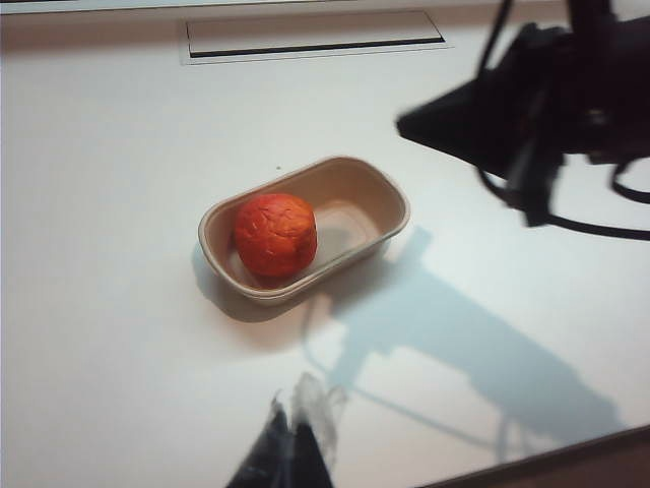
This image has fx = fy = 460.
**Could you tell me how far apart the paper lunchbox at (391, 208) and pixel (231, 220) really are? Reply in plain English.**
Just about 6.0 inches.

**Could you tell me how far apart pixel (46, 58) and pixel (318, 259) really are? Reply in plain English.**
Just about 19.0 inches.

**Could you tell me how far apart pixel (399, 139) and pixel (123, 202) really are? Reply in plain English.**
Just about 12.6 inches.

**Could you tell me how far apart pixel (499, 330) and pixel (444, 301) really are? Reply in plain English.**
Just about 2.1 inches.

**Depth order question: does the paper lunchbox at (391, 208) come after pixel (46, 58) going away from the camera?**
Nope.

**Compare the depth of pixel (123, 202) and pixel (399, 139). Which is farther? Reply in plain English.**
Pixel (399, 139) is further away.

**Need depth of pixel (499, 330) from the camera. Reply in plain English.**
16.2 inches.

